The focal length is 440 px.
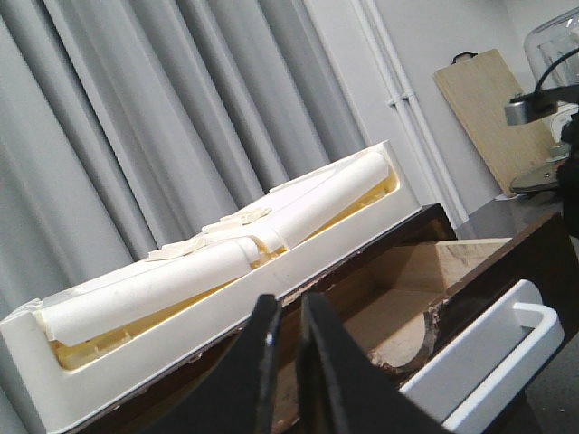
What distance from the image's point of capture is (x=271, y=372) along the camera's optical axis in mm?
79

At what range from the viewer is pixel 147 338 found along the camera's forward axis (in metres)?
0.283

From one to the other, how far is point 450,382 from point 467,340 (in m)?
0.025

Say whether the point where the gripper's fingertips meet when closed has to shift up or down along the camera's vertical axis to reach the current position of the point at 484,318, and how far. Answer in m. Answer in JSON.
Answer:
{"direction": "down", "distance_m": 0.035}

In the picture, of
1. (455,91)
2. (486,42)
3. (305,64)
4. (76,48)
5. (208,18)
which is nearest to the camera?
(76,48)

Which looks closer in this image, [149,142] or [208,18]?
[149,142]

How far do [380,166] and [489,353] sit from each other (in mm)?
193

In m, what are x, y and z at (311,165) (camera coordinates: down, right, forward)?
(-0.078, 0.051, 1.048)

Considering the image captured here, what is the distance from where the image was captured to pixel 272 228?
13.77 inches

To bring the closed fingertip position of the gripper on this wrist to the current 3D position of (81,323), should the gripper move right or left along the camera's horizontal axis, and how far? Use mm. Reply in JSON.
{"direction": "left", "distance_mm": 124}

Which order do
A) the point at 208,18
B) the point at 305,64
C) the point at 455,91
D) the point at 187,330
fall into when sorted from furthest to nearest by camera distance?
the point at 455,91 > the point at 305,64 > the point at 208,18 > the point at 187,330

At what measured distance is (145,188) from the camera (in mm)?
830

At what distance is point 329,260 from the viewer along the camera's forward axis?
1.166 feet

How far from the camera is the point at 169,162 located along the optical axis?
0.879 meters

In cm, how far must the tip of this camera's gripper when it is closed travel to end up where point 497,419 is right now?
15.5

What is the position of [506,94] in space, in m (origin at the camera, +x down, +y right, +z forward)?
(-0.327, 0.677, 1.410)

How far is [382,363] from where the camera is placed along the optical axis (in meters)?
0.226

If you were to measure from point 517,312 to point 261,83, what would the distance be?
0.869 m

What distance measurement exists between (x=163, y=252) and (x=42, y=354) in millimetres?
168

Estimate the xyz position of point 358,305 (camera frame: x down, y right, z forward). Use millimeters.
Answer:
(118, 76, 494)

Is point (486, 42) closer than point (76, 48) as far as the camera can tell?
No

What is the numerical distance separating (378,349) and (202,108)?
27.08 inches

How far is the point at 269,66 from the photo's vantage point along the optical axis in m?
1.040

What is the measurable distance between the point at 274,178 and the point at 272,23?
401 millimetres

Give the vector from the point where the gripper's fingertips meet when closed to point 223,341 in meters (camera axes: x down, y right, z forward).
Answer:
(0.063, -0.044, 0.185)

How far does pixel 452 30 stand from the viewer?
1.414m
